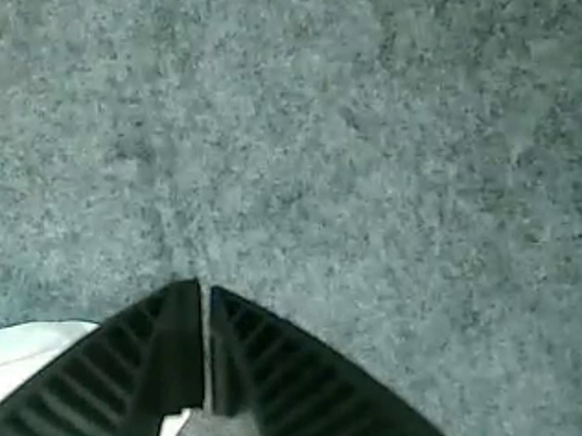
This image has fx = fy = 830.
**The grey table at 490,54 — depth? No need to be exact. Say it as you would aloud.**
twenty-four centimetres

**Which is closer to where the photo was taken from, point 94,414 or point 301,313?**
point 94,414

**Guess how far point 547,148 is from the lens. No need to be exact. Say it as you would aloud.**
twenty-four centimetres

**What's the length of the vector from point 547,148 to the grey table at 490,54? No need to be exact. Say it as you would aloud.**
three centimetres

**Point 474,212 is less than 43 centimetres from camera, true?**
yes

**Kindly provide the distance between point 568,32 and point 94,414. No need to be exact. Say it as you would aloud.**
nineteen centimetres

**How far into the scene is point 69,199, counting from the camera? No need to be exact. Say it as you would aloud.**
twenty-six centimetres

